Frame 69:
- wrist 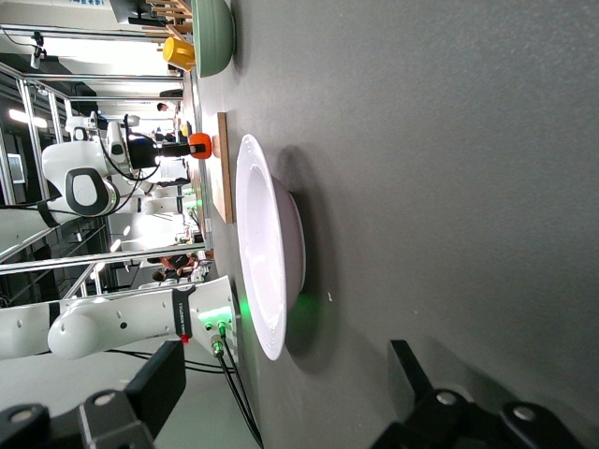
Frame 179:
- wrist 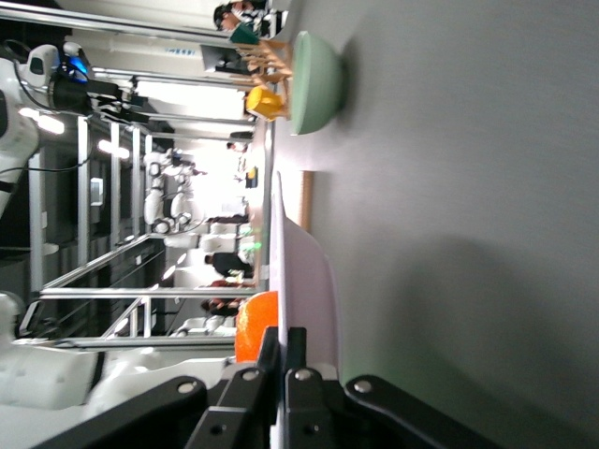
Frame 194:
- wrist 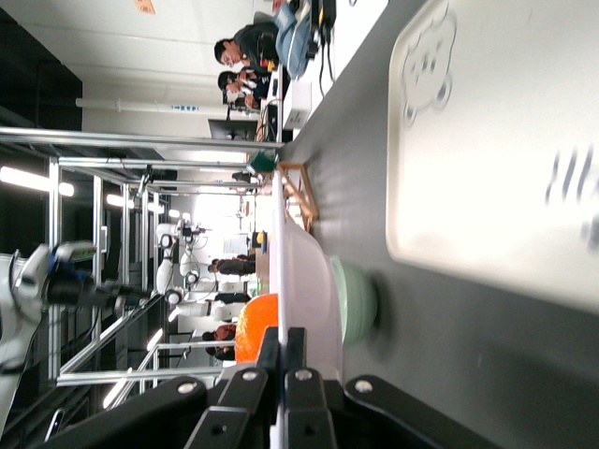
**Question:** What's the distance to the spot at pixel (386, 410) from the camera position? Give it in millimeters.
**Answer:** 99 millimeters

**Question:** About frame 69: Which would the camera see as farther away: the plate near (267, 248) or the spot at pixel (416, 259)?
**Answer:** the plate near (267, 248)

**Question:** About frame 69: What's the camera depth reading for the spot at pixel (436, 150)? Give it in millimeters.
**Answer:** 146 millimeters

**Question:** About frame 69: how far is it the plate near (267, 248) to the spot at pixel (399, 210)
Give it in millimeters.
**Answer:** 251 millimeters

